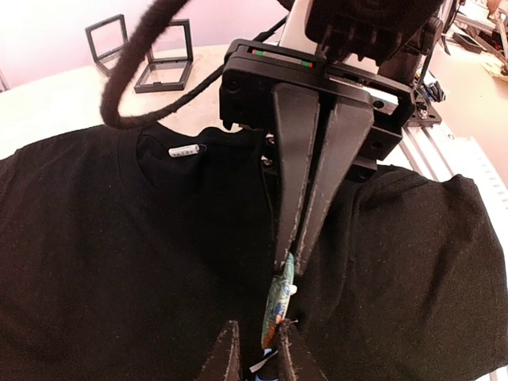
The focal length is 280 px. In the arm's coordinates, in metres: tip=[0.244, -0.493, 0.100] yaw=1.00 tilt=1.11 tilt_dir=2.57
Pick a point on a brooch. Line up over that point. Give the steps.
Brooch: pixel (279, 298)
Going straight down, the gripper lands at: (258, 349)
Gap right in the picture ≈ 0.008 m
Gap up in the picture ≈ 0.011 m
Picture right, in the arm's axes = (cos(yaw), sin(yaw)) = (cos(1.00), sin(1.00)) = (0.540, 0.841)
Picture up, in the arm's axes = (-sin(yaw), cos(yaw)) = (-0.841, 0.540)
Move = gap right · picture right + gap up · picture up = 0.008 · (0.540, 0.841) + 0.011 · (-0.841, 0.540) = (-0.005, 0.013) m
Target = tip + move = (0.244, -0.493) + (-0.005, 0.013) = (0.239, -0.480) m
Length of the move = √((-0.005)² + 0.013²) = 0.014 m
Lined up before moving (within 0.02 m)? 0.014 < 0.02, so yes
